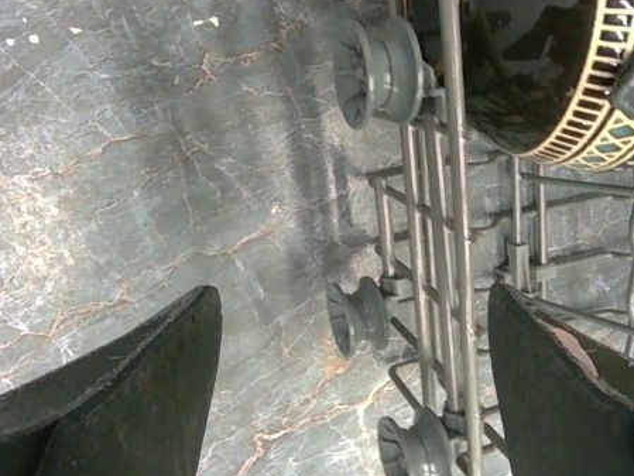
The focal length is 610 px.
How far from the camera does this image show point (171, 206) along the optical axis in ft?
0.78

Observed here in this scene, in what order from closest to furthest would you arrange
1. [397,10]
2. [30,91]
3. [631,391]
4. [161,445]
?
[631,391]
[161,445]
[397,10]
[30,91]

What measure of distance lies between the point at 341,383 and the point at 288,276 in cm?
5.9

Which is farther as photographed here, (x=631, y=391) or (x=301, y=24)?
(x=301, y=24)

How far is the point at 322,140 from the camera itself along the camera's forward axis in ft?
0.81

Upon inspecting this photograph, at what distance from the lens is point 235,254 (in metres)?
0.25

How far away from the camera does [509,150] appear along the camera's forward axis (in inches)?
6.92

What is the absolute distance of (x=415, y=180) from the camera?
20.2cm

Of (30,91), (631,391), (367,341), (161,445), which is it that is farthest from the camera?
(367,341)

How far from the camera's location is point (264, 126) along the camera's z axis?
0.783 feet

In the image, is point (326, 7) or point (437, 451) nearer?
point (437, 451)

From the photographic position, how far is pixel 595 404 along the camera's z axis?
8.0 cm

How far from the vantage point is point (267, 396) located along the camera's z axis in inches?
10.63

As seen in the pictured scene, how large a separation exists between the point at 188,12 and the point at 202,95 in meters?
0.03

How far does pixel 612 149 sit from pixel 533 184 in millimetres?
119

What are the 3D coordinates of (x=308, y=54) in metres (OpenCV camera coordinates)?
(-0.003, -0.071, 0.236)

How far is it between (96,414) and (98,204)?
6.38 inches

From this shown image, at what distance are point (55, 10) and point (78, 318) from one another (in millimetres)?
112

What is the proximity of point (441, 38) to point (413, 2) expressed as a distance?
0.03m

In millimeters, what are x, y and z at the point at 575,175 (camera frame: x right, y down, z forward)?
(124, -30, 283)

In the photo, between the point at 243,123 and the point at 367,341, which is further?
the point at 367,341

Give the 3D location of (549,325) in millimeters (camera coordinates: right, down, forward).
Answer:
(43, 16, 111)

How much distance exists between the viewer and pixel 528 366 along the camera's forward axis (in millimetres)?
110
